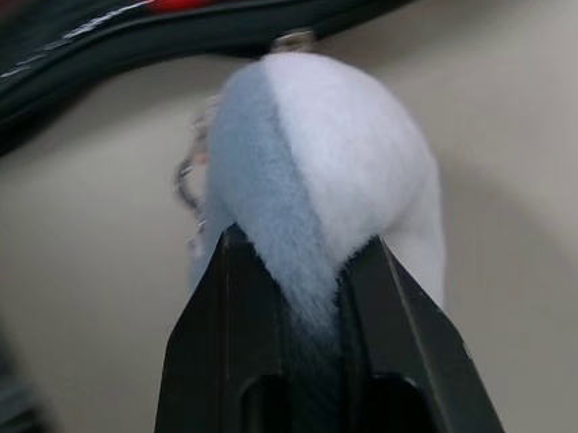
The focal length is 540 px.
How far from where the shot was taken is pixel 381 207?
77mm

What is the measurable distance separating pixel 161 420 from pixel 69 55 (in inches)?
5.36

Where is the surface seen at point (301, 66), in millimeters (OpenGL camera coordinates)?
(2, 24, -84)

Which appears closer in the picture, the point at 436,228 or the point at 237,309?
the point at 237,309

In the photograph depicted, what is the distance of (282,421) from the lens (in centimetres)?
6.2

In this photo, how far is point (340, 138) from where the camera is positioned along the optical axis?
0.244 feet

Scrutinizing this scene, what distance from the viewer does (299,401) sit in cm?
7.0

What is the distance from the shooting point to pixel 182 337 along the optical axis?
0.064m

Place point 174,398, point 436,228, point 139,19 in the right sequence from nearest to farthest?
point 174,398 → point 436,228 → point 139,19

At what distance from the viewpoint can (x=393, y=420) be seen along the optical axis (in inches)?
2.49

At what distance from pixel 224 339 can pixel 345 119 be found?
0.116ft

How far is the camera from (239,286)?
6.7 cm

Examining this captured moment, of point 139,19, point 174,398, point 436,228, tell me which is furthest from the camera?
point 139,19

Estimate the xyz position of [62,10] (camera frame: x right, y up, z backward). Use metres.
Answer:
(-0.072, 0.065, -0.159)

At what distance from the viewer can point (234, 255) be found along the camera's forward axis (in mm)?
71

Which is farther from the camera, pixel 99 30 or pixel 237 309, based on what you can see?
pixel 99 30

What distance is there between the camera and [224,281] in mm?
68

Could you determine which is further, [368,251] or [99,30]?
[99,30]

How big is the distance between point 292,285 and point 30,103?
13.5 centimetres

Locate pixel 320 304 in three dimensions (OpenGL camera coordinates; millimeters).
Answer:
(4, -11, -68)
